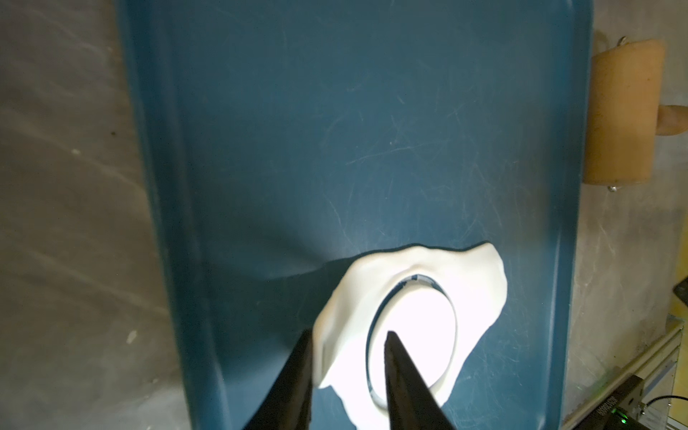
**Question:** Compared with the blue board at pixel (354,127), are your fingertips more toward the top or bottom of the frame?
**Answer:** The fingertips are nearer the bottom of the frame than the blue board at pixel (354,127).

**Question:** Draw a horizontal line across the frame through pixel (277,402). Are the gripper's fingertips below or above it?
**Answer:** The gripper's fingertips appear above pixel (277,402) in the frame.

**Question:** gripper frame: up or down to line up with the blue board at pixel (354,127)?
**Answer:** Go up.

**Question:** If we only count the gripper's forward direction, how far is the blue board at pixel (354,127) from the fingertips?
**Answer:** 5.2 centimeters more.

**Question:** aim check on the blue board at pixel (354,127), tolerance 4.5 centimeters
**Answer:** no

